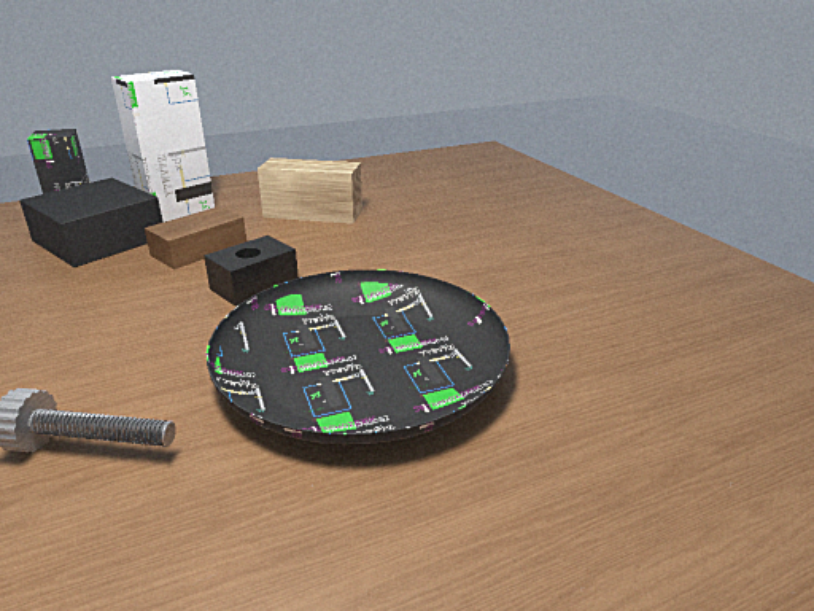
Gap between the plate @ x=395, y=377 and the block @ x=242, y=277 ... 0.037 m
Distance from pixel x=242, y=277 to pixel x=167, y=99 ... 0.265 m
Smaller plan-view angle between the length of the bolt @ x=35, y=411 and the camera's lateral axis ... 8°
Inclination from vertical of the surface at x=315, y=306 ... 68°
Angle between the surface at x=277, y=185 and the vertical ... 0°
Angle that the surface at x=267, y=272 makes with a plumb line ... 0°
